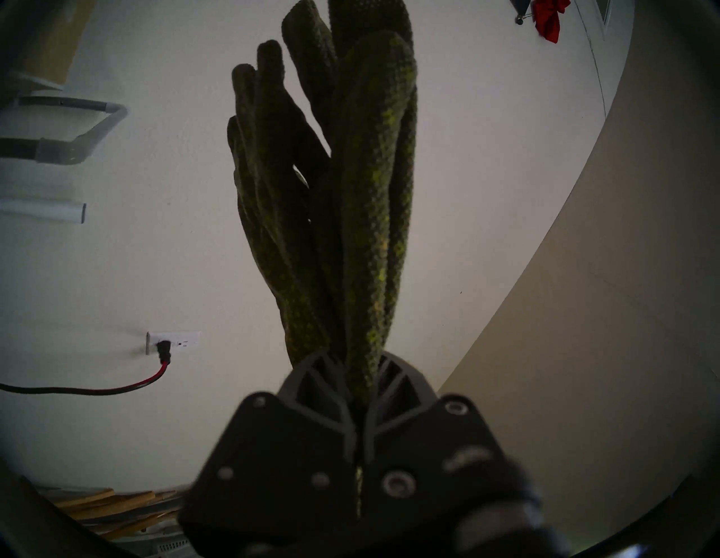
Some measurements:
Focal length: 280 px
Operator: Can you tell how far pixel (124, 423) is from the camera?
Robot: 2.0 feet
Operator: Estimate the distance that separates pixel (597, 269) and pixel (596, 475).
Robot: 4.3 feet
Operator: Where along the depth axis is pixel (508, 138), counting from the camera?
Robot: 2.9 feet
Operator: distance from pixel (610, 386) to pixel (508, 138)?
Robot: 5.2 feet
